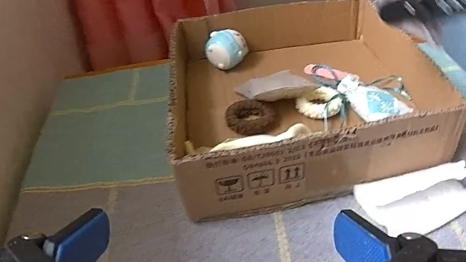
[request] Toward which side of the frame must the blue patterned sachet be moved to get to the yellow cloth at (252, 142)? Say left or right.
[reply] Left
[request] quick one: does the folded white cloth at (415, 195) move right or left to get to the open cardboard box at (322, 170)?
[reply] Left
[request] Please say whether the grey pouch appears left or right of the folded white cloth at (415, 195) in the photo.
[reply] Left
